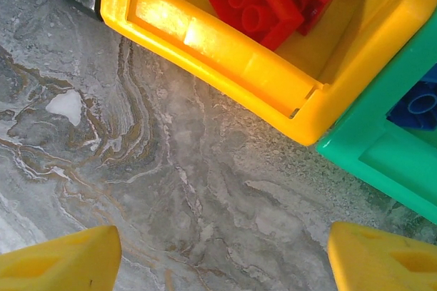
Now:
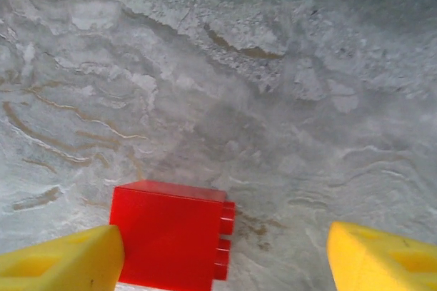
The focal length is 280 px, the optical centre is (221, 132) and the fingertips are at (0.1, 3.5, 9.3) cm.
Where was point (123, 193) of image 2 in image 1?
out of view
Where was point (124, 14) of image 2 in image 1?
[303, 236]
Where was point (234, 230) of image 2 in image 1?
out of view
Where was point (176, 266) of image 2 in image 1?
out of view
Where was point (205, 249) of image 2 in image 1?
out of view
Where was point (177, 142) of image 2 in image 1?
out of view
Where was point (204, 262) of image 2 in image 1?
out of view
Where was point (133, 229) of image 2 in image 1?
out of view
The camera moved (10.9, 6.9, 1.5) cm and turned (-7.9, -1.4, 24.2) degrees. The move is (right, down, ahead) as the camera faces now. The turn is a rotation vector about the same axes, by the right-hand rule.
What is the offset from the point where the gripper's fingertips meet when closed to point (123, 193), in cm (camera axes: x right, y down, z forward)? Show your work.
In image 1: out of view, so can't triangulate
Depth by eye: about 9.5 cm
Right of the camera = (x - centre x) * depth / focal length = (123 - 221) * 9.5 / 280 = -3.3 cm
Down from the camera = (y - centre y) * depth / focal length = (193 - 132) * 9.5 / 280 = 2.1 cm
Offset = (right, down, depth) - fingertips = (-3.3, 2.1, 9.5) - (0.1, 3.5, 9.3) = (-3.4, -1.4, 0.2) cm
If I closed now, would that point be between the fingertips? maybe
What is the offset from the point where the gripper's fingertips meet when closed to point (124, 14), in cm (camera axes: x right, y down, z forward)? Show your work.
In image 1: (303, 236)
Lens distortion: small
With the camera's turn undone = (303, 236) rotated by (7.9, 1.4, -24.2) degrees = (334, 153)
Shift in x = 334 - 124 = 210 px
Pixels from centre = 334 - 221 = 113 px
Depth = (focal length * move right - pixels from centre * move ahead) / shift = (280 * 10.9 - 113 * 1.5) / 210 = (3052 - 169.5) / 210 = 2882.5 / 210 = 13.7 cm
Right of the camera = (x - centre x) * depth / focal length = (124 - 221) * 13.7 / 280 = -4.7 cm
Down from the camera = (y - centre y) * depth / focal length = (14 - 132) * 13.7 / 280 = -5.8 cm
Offset = (right, down, depth) - fingertips = (-4.7, -5.8, 13.7) - (0.1, 3.5, 9.3) = (-4.8, -9.3, 4.4) cm
If I closed now, would that point be between the fingertips? no
